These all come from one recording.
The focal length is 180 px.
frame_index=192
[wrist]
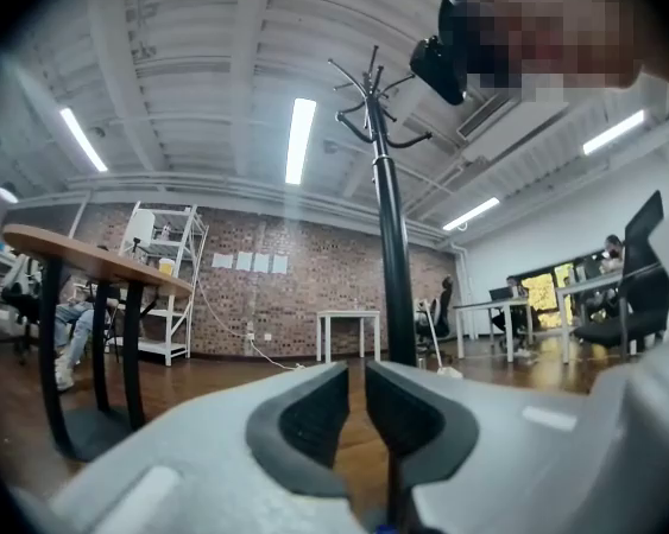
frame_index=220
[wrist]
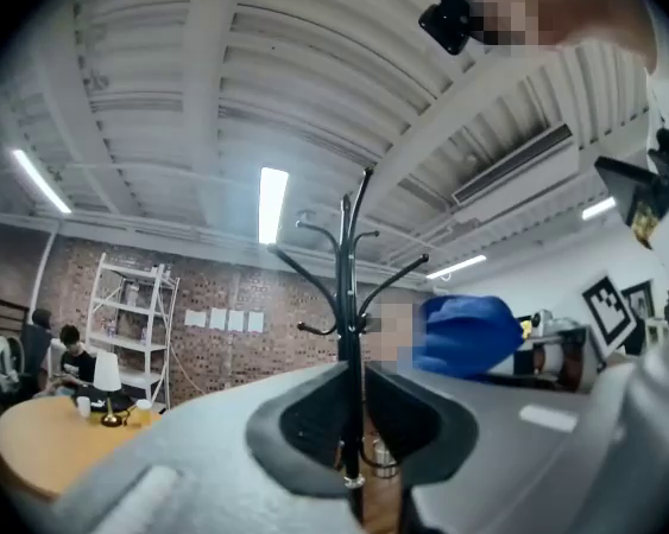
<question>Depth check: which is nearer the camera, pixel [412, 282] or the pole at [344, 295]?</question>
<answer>The pole at [344, 295].</answer>
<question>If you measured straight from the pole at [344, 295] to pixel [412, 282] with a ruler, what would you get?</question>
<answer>12.6 ft.</answer>
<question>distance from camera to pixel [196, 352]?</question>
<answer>6.0 ft.</answer>
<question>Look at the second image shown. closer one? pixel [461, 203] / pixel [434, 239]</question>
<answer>Pixel [461, 203].</answer>
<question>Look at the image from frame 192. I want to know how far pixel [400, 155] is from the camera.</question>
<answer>7.0 ft.</answer>
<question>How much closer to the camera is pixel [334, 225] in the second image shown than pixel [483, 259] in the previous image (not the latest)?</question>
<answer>2.8 ft.</answer>
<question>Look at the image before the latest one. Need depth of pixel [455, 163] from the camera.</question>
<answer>6.1 ft.</answer>
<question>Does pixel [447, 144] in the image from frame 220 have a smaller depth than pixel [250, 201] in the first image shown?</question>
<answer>Yes.</answer>
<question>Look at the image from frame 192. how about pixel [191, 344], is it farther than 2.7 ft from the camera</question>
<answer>Yes.</answer>
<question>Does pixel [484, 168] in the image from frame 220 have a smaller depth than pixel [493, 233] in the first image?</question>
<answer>Yes.</answer>
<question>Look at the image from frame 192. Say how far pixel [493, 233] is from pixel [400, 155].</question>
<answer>9.1 ft.</answer>
